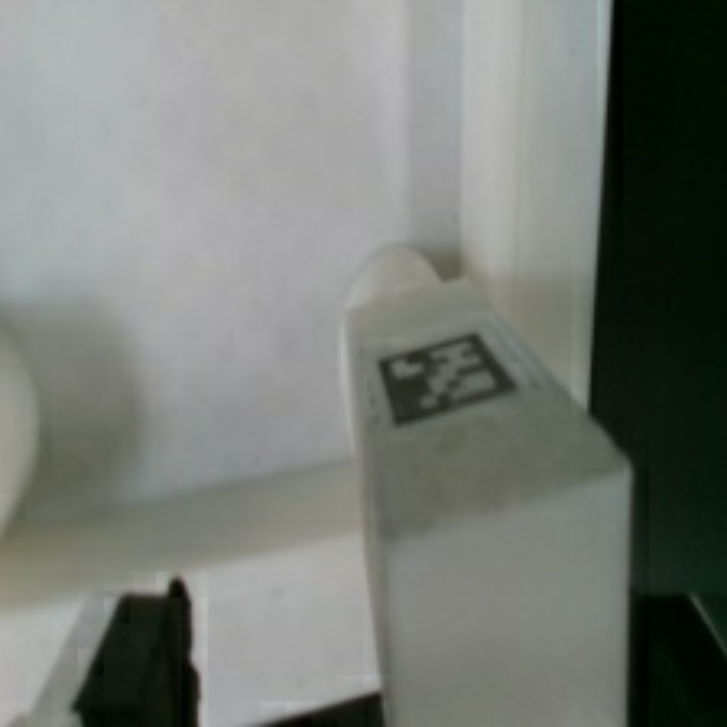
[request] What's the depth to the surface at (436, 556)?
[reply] 6.5cm.
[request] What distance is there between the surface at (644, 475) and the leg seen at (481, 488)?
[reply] 12.4cm.
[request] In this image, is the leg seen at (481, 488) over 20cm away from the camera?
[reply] Nope.
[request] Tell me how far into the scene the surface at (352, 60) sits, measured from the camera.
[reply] 13.4cm.
